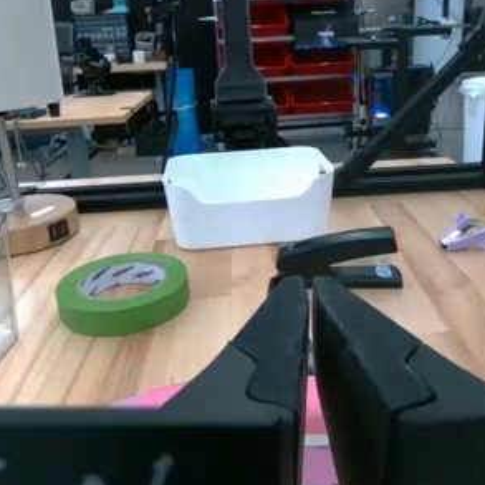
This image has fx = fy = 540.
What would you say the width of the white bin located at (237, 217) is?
18.5 centimeters
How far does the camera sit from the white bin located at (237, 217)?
60.3 centimeters
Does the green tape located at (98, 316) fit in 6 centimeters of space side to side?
Nope
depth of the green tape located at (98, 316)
45.0 centimeters
